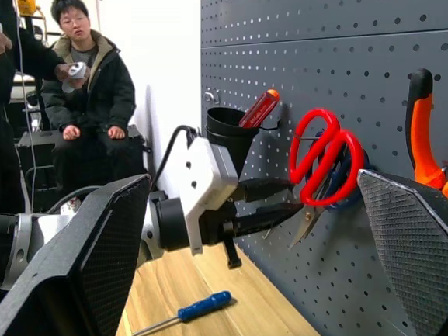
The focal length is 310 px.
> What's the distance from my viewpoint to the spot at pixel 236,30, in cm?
54.3
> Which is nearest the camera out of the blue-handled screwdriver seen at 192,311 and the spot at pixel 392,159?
spot at pixel 392,159
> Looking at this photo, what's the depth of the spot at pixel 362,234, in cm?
34.5
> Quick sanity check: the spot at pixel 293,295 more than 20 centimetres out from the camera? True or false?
true
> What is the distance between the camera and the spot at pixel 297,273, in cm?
48.0
